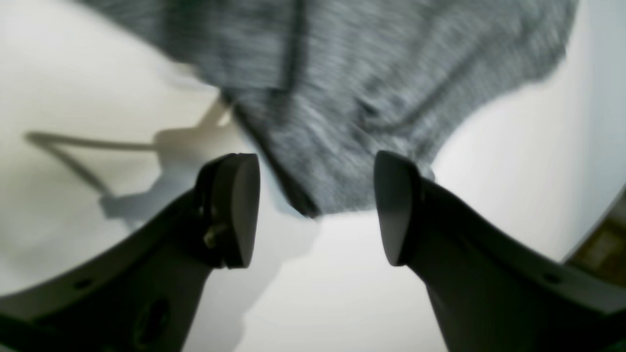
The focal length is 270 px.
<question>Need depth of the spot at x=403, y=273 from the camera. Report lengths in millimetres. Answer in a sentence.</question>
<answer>In camera coordinates, the spot at x=403, y=273 has a depth of 272 millimetres.</answer>
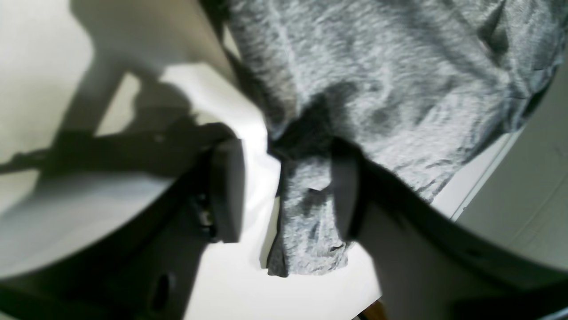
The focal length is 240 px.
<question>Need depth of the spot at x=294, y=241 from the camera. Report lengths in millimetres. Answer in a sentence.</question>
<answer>In camera coordinates, the spot at x=294, y=241 has a depth of 168 millimetres.</answer>
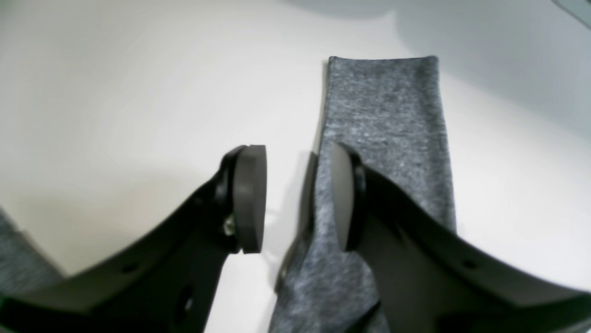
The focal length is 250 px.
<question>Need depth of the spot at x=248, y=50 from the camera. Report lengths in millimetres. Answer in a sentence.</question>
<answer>In camera coordinates, the spot at x=248, y=50 has a depth of 268 millimetres.</answer>
